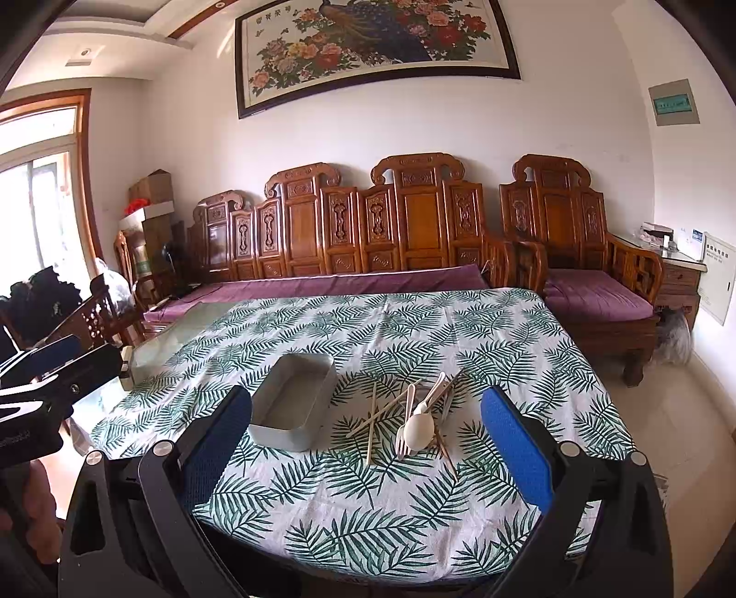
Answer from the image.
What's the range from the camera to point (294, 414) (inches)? 19.1 inches.
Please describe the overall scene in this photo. The photo shows a living room with carved wooden seating and purple cushions arranged behind a table covered with a leaf-patterned cloth. On the table are a grey container and a small pile of eating utensils. Black gripper arms with blue pads reach in from the bottom of the view.
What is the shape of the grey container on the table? Rectangular, with rounded corners
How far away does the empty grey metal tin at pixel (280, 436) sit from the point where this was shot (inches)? 15.3 inches.
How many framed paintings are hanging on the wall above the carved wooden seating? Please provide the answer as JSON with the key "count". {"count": 1}
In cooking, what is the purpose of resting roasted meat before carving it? To help it retain its juices
